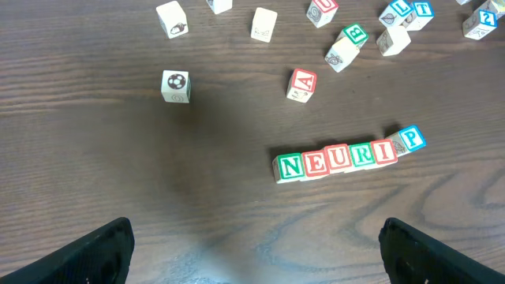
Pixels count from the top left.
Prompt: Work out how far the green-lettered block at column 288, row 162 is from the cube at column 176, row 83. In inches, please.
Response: Close to 6.4 inches.

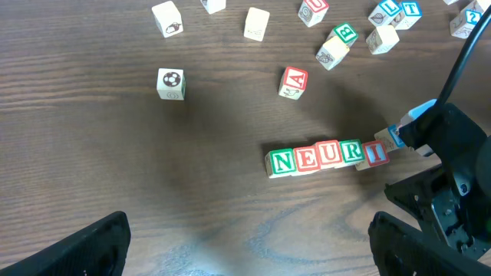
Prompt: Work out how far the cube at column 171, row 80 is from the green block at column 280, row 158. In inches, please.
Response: Close to 6.5 inches.

